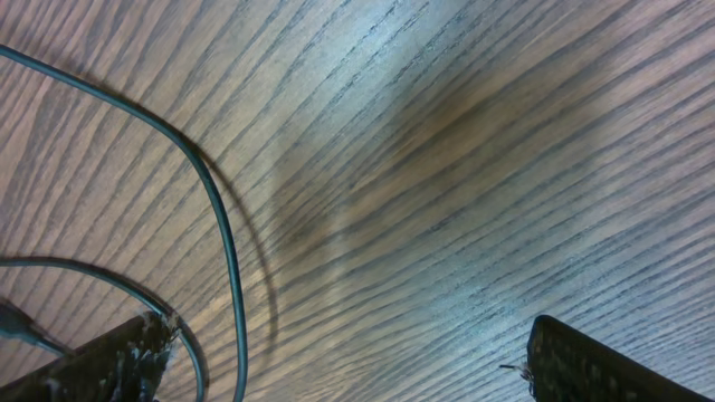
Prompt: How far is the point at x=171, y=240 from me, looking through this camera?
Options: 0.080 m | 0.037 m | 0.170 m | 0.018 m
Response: 0.170 m

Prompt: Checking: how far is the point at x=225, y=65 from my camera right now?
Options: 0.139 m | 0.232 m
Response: 0.139 m

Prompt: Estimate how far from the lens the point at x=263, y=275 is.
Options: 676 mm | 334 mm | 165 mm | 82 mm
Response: 165 mm

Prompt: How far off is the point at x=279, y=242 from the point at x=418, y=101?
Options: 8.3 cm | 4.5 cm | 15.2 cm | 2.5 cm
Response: 8.3 cm

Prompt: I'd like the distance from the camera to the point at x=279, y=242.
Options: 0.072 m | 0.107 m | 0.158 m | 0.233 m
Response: 0.158 m

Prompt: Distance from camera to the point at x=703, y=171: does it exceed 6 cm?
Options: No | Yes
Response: Yes

